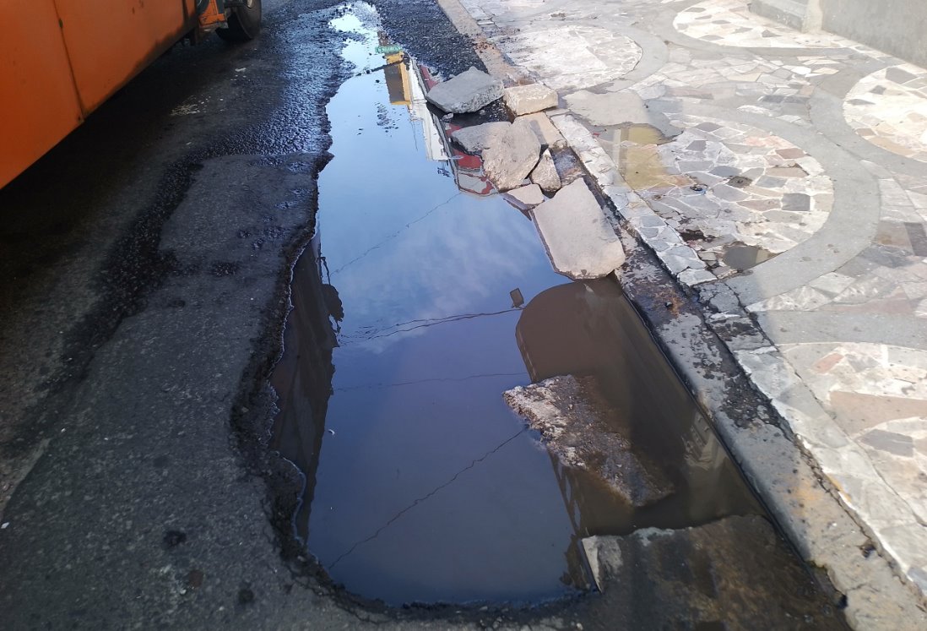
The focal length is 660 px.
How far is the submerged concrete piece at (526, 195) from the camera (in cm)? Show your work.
Edge pixels: (505, 199), (539, 186)
True size ≈ 29.1 cm
Size in the image = √((539 - 505)² + (199 - 186)²) = 36 px
Depth = focal length · true size / size in the image = 660 · 29.1 / 36 = 533.5 cm
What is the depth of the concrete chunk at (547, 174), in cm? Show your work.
Edge pixels: (543, 150), (558, 190)
True size ≈ 34.2 cm
Size in the image = √((558 - 543)² + (190 - 150)²) = 43 px
Depth = focal length · true size / size in the image = 660 · 34.2 / 43 = 524.9 cm
